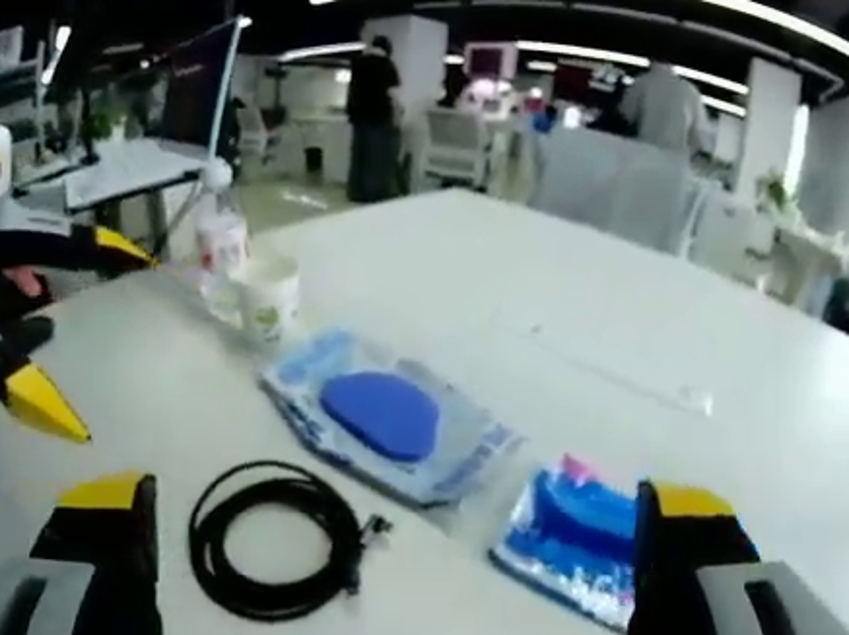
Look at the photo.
[request] which direction does the small blue tissue pack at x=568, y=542 have to move sideways to be centered in the pic?
[reply] left
[request] In relation to the paper cup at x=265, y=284, is the small blue tissue pack right or left in the image?
[reply] right
[request] Picture-wise, is the paper cup up or down from the small blue tissue pack?
[reply] up
[request] Is the paper cup too wide for the robot's fingers, which open to 0.1 m? Yes or no?
[reply] no
[request] So to get the small blue tissue pack to the paper cup, are we moving it closer to the camera or farther from the camera?
[reply] farther
